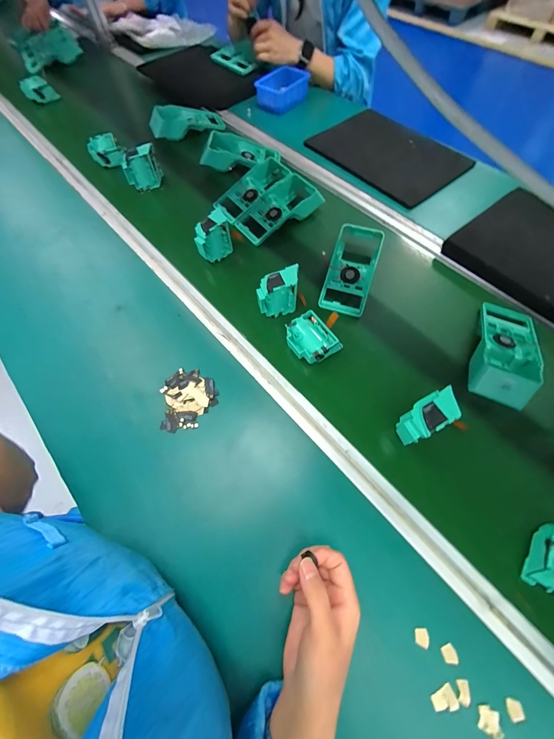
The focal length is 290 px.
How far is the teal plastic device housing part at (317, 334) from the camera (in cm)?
47.2
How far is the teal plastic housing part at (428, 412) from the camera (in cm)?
39.4
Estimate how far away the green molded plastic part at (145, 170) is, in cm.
67.0
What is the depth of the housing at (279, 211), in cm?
61.2
